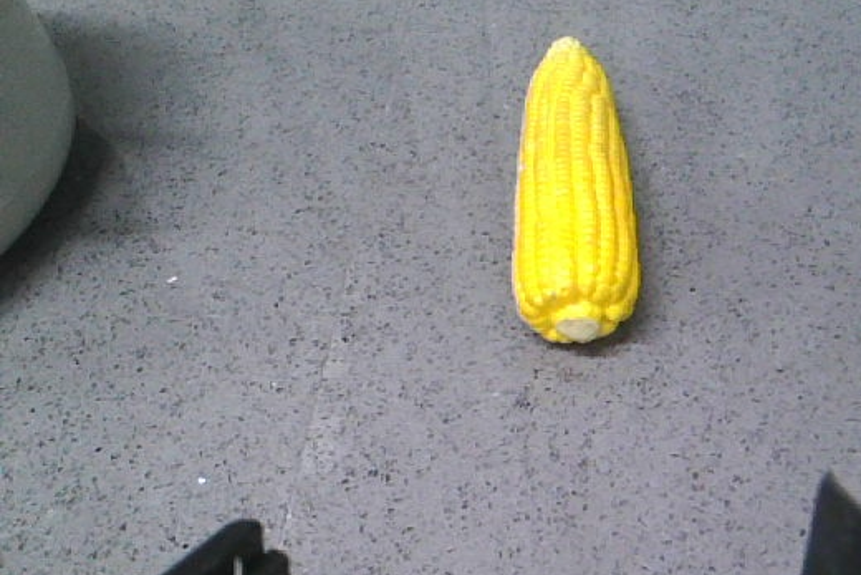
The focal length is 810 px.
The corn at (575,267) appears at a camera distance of 31.0 cm.
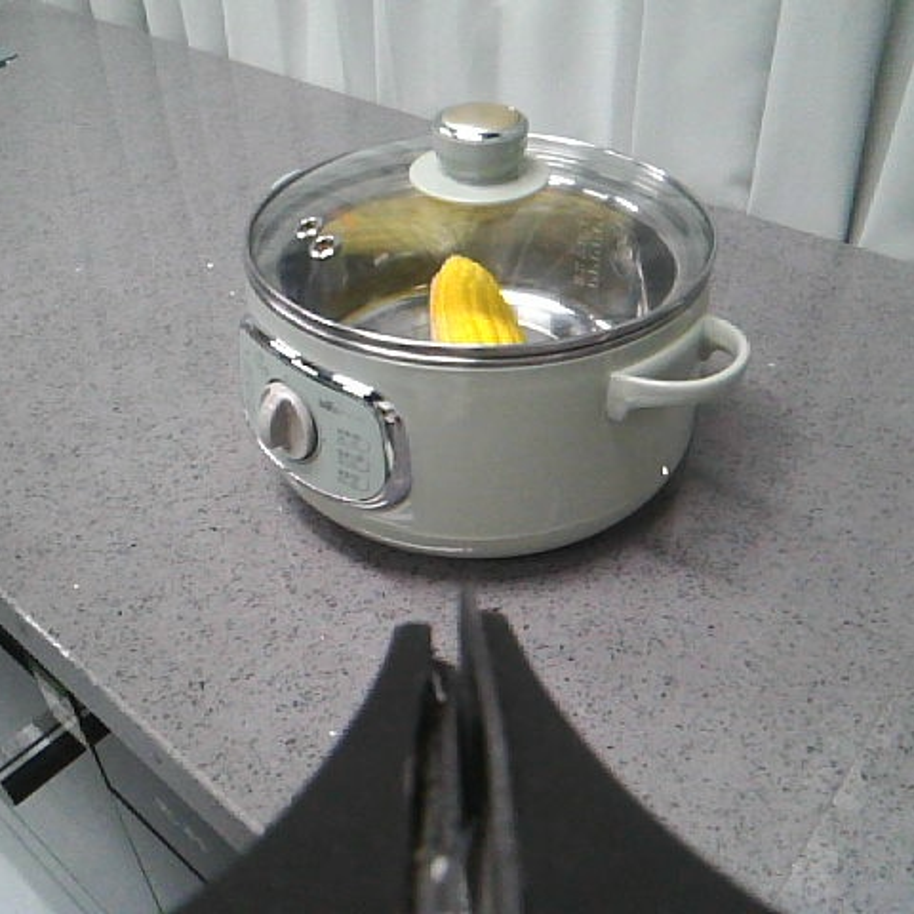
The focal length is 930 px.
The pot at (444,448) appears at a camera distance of 41.4 cm.
